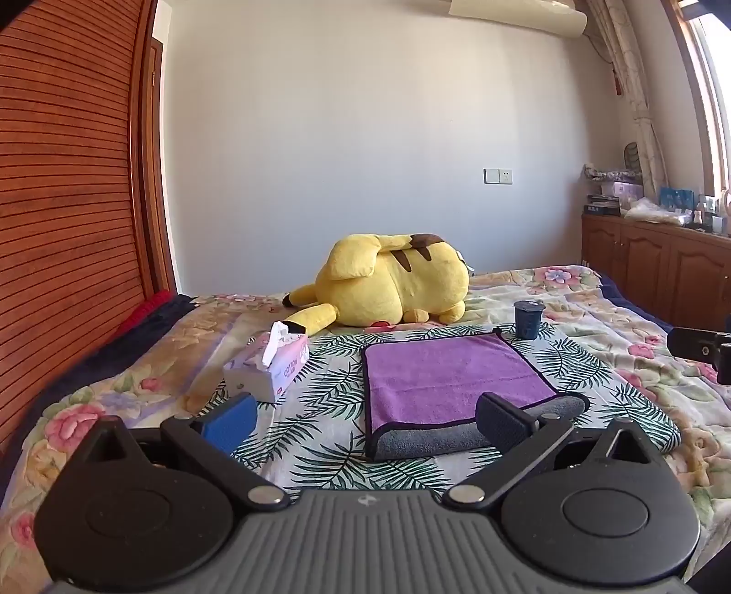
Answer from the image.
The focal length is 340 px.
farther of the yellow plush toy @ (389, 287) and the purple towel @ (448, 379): the yellow plush toy
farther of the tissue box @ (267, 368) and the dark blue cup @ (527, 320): the dark blue cup
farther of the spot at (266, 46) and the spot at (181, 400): the spot at (266, 46)
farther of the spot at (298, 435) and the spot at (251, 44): the spot at (251, 44)
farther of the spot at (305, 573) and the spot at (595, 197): the spot at (595, 197)
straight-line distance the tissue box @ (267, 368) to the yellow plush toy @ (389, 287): 15.7 inches
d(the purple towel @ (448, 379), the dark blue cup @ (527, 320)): 9.2 inches
